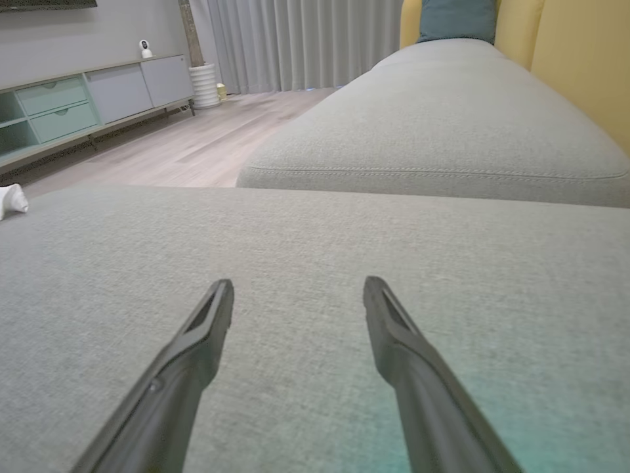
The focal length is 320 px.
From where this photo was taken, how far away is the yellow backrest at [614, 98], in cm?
Roughly 53.5 cm.
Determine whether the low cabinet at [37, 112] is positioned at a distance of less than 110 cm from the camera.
No
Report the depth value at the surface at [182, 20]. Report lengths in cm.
It's about 290.7 cm away.
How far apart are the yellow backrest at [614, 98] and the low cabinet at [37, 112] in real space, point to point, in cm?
~240.9 cm
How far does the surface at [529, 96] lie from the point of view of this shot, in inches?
23.8 in from the camera.
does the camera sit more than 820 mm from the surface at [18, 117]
Yes
